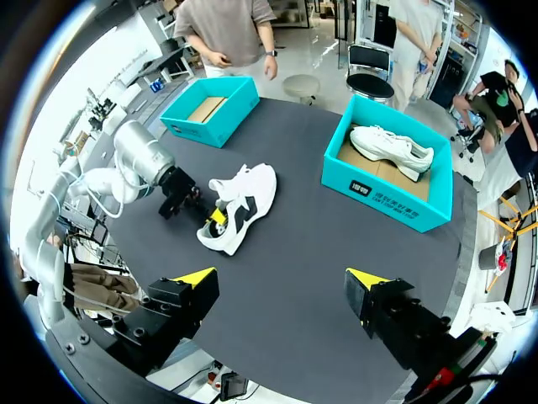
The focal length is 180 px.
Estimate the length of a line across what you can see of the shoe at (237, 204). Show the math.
Real size: about 24.7 cm
Opposite edges: (226, 252), (247, 168)
Apparent size = sqrt((247 - 226)^2 + (252 - 168)^2) = 87 px
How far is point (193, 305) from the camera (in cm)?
7.1
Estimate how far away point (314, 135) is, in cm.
58.3
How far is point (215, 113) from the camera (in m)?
0.513
